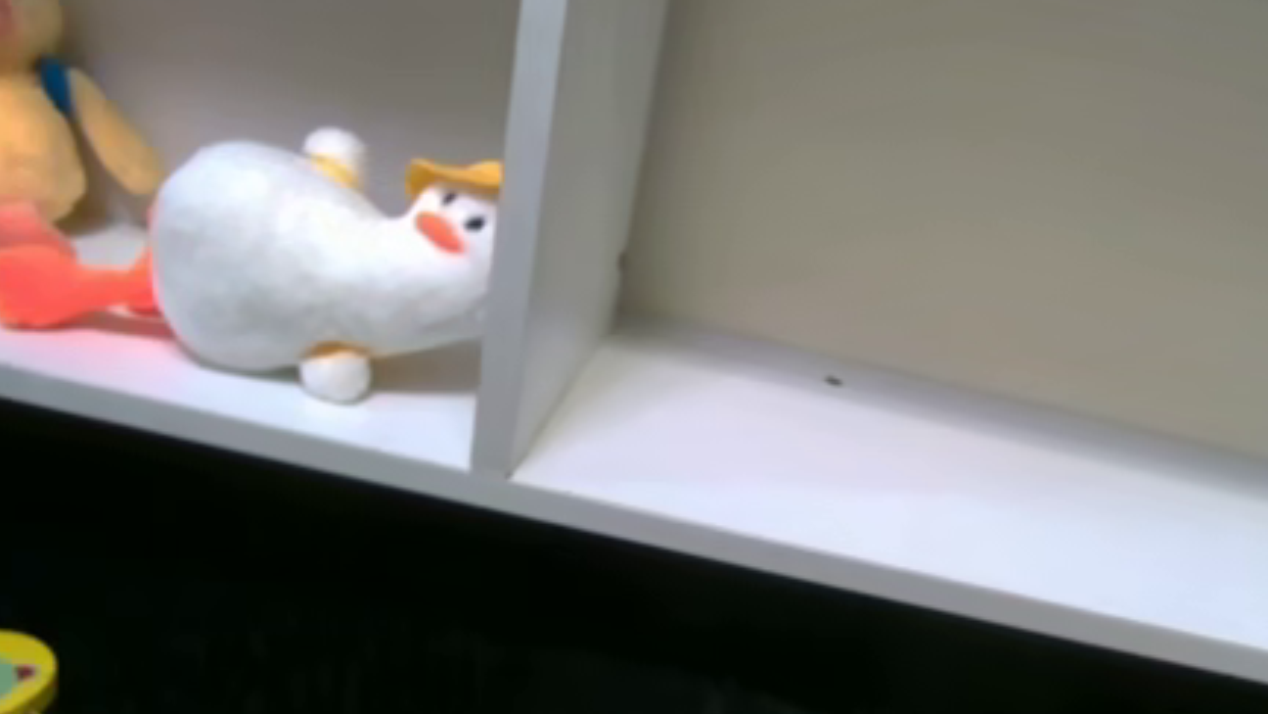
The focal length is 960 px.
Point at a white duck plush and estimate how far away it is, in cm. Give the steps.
Location: (309, 254)
Edges: (219, 366), (264, 148)
Apparent size = √((264 − 219)² + (366 − 148)²) = 223 px
Real size ≈ 7.4 cm
Depth = focal length × real size ÷ apparent size = 960 × 7.4 ÷ 223 = 31.9 cm
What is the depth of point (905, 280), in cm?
46.4
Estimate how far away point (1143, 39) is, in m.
0.41
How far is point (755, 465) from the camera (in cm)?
36.3
